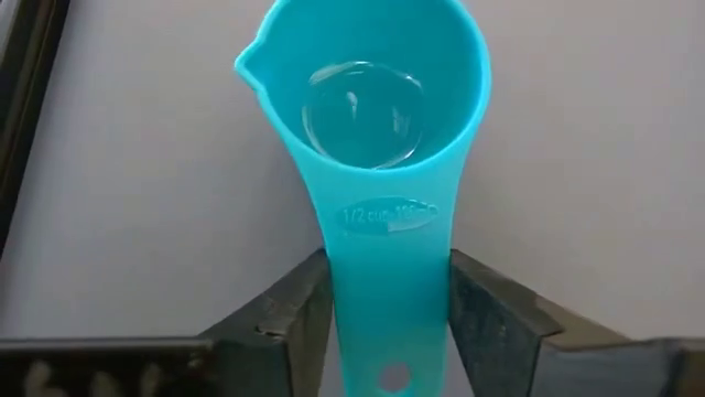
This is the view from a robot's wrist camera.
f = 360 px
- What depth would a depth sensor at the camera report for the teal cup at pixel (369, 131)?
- 12 centimeters
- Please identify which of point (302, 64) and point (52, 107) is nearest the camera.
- Point (302, 64)
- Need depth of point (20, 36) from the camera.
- 16 centimeters
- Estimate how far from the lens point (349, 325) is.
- 10 centimeters
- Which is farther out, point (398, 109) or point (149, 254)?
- Point (149, 254)
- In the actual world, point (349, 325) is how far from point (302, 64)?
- 8 centimeters
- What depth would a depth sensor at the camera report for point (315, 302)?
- 8 centimeters
